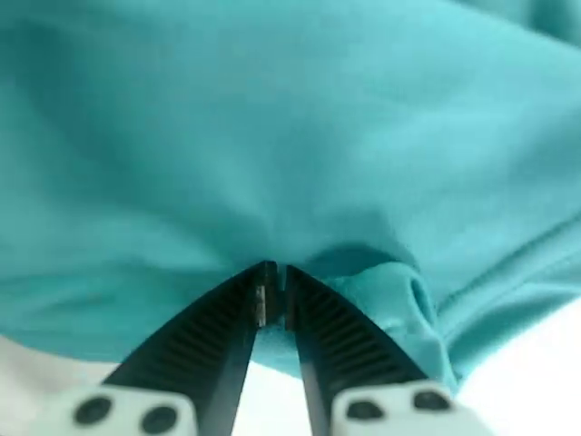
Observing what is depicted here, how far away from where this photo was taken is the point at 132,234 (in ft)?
0.446

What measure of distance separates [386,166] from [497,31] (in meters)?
0.042

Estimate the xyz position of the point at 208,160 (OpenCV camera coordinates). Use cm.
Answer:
(-2.7, -1.7, 11.8)

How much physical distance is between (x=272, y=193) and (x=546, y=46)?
79 mm

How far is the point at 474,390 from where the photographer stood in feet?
0.559

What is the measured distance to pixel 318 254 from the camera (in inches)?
5.44

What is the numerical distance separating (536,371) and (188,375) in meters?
0.139

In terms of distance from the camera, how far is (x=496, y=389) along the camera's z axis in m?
0.168

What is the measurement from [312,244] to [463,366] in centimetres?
7.4

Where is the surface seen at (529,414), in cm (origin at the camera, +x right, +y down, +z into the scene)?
(9.9, 8.5, 17.7)

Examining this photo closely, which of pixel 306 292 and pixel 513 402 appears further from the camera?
pixel 513 402

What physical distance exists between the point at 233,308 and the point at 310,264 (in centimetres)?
4.0

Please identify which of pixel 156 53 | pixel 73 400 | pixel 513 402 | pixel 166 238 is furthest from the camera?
pixel 513 402

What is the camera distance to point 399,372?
8.6cm

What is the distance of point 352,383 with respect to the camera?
8.4 cm

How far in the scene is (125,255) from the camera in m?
0.140

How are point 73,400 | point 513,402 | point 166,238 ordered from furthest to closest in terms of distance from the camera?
point 513,402, point 166,238, point 73,400

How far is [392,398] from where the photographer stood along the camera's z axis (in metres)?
0.076

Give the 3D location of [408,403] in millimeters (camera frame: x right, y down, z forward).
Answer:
(20, 34, 75)

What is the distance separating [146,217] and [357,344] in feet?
0.258

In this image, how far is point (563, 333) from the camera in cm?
14.5

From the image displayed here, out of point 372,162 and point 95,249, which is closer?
point 372,162
